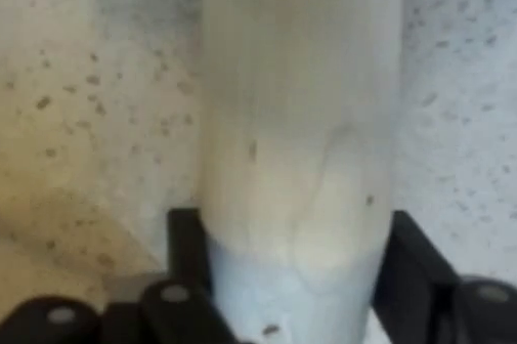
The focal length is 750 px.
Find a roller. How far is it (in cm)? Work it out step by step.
Position in the image: (304, 37)
Opposite edges: (201, 114), (397, 118)
Apparent size = sqrt((397 - 201)**2 + (118 - 114)**2) = 196 px
Physical size ~ 3.8 cm
Distance = focal length * physical size / apparent size = 750 * 3.8 / 196 = 14.5 cm
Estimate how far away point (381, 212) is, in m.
0.152
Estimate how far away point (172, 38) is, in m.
0.178
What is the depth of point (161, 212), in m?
0.198
